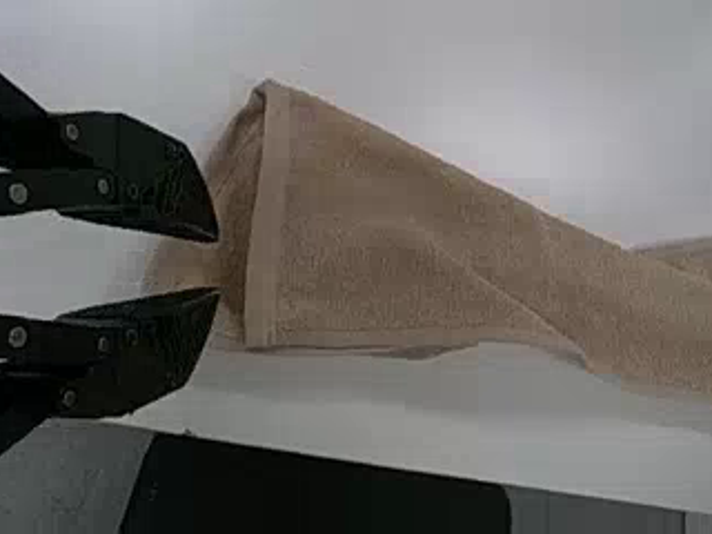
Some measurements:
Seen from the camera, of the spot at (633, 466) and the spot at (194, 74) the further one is the spot at (633, 466).
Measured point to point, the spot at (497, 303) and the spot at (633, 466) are 19.0cm apart.
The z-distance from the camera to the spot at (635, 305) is 33.4cm.
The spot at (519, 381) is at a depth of 33.7cm.
